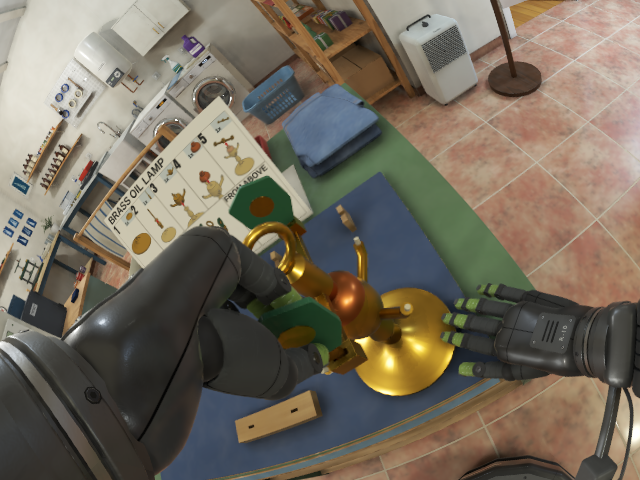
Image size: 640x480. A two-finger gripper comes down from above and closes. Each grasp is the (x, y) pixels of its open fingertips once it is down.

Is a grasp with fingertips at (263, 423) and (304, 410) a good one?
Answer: No

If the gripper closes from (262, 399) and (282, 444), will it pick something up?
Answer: Yes

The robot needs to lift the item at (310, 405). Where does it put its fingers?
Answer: [[273, 401], [281, 438]]

